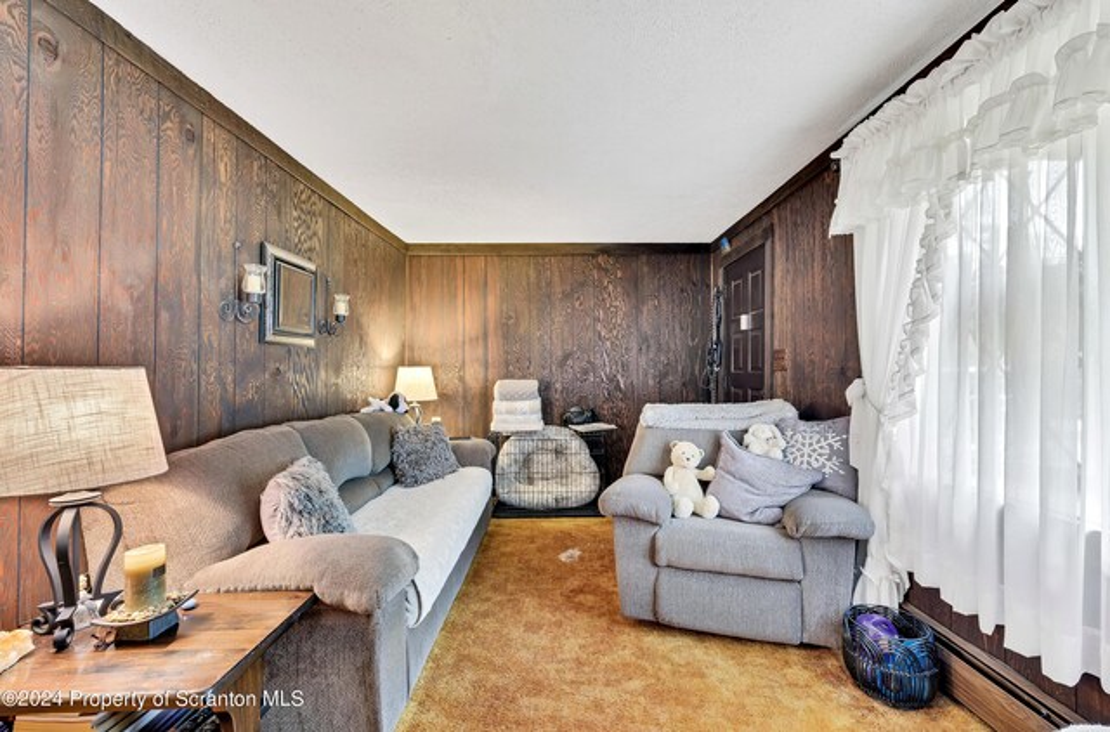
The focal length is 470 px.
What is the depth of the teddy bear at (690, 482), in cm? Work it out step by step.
Endpoints: (678, 440), (689, 518)
Real size: about 39.5 cm
Apparent size = sqrt((689 - 678)^2 + (518 - 440)^2) = 79 px
Depth = focal length * real size / apparent size = 470 * 39.5 / 79 = 235.0 cm
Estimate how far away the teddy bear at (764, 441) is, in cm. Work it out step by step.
Endpoints: (742, 442), (785, 442)
Real size: about 21.7 cm
Apparent size = 785 - 742 = 43 px
Depth = focal length * real size / apparent size = 470 * 21.7 / 43 = 237.2 cm
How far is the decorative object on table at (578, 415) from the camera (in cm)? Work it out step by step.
Endpoints: (561, 421), (598, 415)
Real size: about 34.1 cm
Apparent size = sqrt((598 - 561)^2 + (421 - 415)^2) = 37 px
Depth = focal length * real size / apparent size = 470 * 34.1 / 37 = 433.2 cm
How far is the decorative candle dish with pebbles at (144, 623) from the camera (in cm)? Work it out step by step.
Endpoints: (91, 623), (195, 607)
Real size: about 24.7 cm
Apparent size = sqrt((195 - 91)^2 + (623 - 607)^2) = 105 px
Depth = focal length * real size / apparent size = 470 * 24.7 / 105 = 110.6 cm
